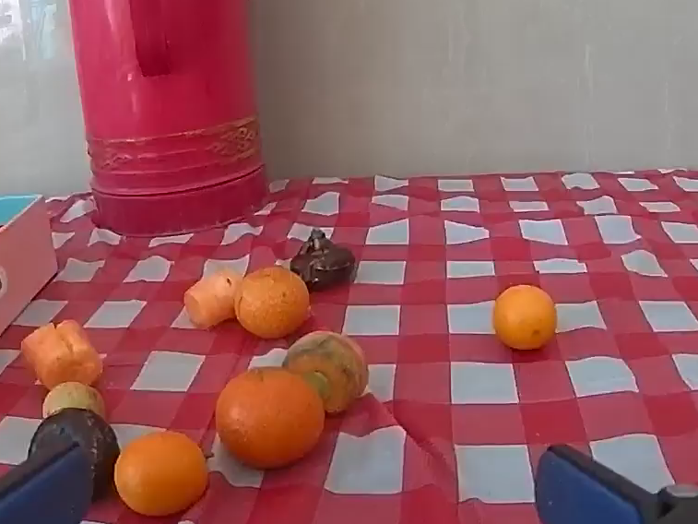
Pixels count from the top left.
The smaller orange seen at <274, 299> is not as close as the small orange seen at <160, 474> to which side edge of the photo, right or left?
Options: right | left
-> left
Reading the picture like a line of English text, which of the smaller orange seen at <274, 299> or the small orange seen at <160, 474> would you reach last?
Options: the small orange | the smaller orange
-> the smaller orange
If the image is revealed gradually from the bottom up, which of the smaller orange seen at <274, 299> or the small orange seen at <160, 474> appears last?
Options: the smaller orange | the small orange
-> the smaller orange
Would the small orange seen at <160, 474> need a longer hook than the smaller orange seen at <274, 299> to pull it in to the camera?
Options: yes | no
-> no
